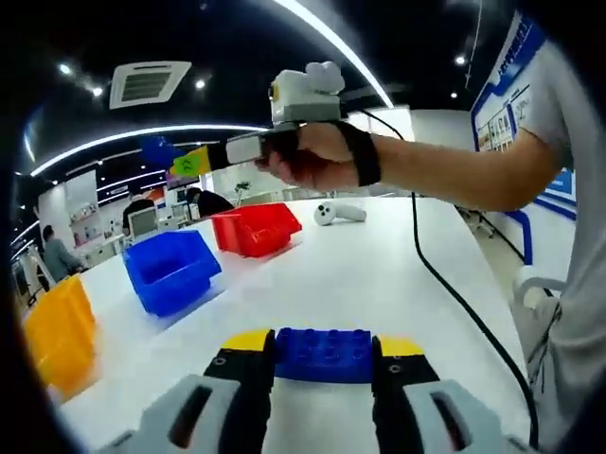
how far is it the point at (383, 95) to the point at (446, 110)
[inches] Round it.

61

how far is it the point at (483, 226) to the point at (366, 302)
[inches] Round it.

125

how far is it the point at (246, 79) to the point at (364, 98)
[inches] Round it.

98

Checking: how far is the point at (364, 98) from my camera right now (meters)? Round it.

3.40

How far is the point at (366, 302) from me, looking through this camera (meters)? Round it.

0.18

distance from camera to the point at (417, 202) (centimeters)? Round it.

69

